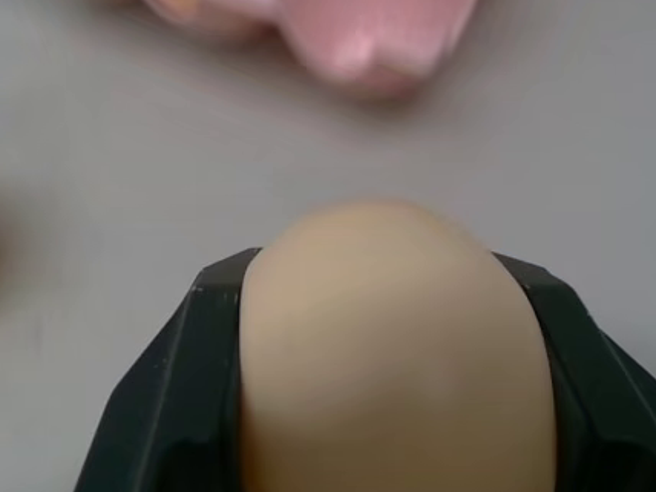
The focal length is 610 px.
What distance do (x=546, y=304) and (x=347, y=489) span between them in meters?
0.033

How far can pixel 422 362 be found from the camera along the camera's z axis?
0.063 meters

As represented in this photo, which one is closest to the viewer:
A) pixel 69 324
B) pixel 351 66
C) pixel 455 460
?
pixel 455 460

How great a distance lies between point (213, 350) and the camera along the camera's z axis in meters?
0.065

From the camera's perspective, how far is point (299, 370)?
0.063 metres

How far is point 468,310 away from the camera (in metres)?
0.066

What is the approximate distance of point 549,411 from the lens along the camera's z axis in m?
0.065

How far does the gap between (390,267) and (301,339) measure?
0.013 metres

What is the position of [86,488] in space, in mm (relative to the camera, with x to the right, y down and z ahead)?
(-23, 23, 55)

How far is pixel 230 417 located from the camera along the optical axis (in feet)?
0.195

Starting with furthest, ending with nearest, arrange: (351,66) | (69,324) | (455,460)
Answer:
(351,66) → (69,324) → (455,460)

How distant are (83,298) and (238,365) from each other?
0.069m

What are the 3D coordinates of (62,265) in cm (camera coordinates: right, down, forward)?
(-5.6, 0.4, 12.5)

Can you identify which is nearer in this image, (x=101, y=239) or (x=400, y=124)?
(x=101, y=239)

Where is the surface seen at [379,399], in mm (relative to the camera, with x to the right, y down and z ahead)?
(5, 16, 62)

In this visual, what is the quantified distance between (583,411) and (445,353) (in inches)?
0.59

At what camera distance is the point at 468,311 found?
0.066 meters

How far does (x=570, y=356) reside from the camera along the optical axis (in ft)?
0.222

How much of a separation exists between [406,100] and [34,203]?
0.307 feet

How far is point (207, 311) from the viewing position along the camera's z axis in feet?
0.231

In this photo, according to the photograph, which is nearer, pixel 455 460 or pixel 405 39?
pixel 455 460

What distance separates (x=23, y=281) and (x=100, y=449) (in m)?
0.079

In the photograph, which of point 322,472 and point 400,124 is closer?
point 322,472
